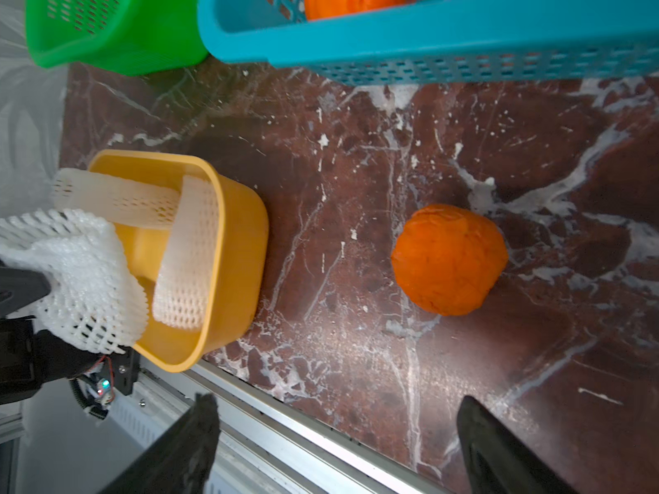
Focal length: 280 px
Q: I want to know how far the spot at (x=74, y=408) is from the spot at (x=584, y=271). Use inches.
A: 26.3 inches
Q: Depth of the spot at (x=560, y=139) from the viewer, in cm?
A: 15.8 centimetres
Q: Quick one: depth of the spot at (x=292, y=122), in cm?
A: 25.6 centimetres
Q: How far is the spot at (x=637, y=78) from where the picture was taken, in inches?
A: 5.6 inches
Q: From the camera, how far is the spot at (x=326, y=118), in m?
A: 0.238 metres
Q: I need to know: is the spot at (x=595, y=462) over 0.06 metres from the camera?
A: Yep
